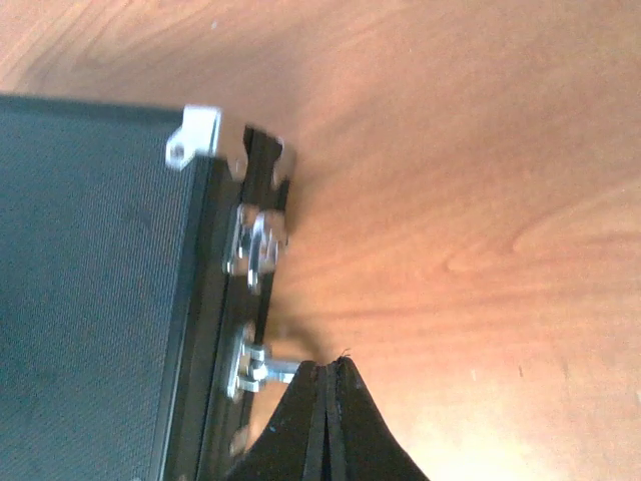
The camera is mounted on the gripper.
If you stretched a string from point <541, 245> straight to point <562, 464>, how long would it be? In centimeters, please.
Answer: 8.4 cm.
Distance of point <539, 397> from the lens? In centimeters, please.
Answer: 15.1 cm.
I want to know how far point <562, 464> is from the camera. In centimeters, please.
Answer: 14.7 cm.
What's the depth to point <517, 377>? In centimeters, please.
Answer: 15.4 cm.
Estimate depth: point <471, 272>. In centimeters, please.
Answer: 16.0 cm.
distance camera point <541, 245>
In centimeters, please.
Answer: 15.1 cm.
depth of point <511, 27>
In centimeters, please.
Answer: 15.5 cm.
